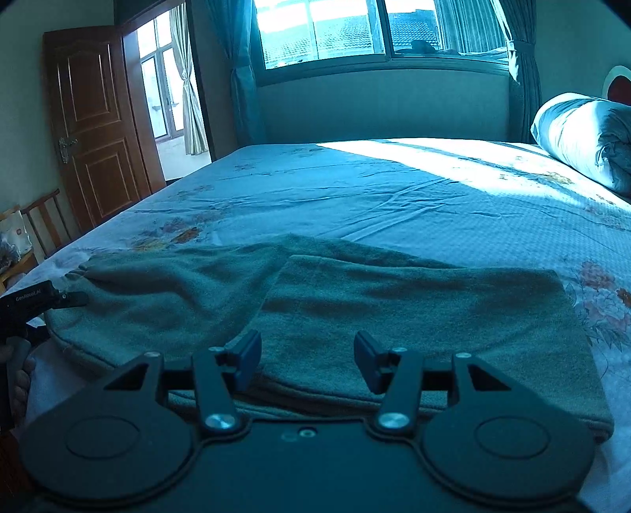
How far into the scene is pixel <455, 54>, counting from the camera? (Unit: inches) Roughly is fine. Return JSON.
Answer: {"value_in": 54}
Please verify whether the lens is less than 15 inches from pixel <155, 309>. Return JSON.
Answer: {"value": true}
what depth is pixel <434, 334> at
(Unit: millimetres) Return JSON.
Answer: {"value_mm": 198}
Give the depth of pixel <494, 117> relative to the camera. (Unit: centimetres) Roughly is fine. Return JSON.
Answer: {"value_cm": 129}
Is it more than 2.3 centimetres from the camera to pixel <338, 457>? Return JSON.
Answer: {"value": true}
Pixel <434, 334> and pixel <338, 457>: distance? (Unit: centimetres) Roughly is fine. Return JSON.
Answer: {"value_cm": 17}
